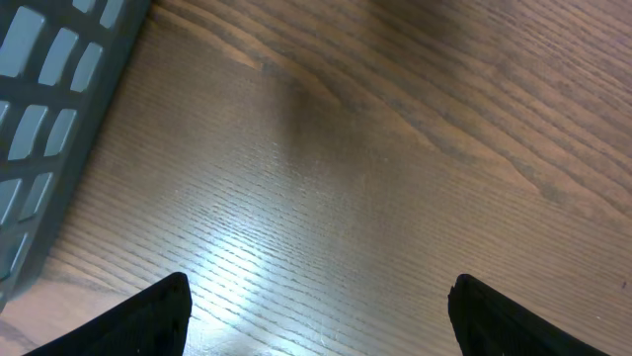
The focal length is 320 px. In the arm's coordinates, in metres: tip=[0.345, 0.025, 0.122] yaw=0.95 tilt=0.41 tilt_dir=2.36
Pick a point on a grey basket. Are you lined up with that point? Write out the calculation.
Grey basket: pixel (49, 99)
Where the gripper would land: (303, 215)
Offset right in the image ≈ -0.118 m
Offset up in the image ≈ 0.065 m
Image right, in the arm's axes = (cos(yaw), sin(yaw)) = (cos(0.95), sin(0.95)) = (0.582, 0.813)
Image up, in the arm's axes = (-sin(yaw), cos(yaw)) = (-0.813, 0.582)
Move = offset right * image right + offset up * image up = -0.118 * (0.582, 0.813) + 0.065 * (-0.813, 0.582) = (-0.122, -0.058) m
New position = tip + move = (0.345, 0.025) + (-0.122, -0.058) = (0.223, -0.033) m
Length of the move = sqrt((-0.122)^2 + (-0.058)^2) = 0.135 m
Lined up (within 0.02 m)? 0.135 >= 0.02, so no
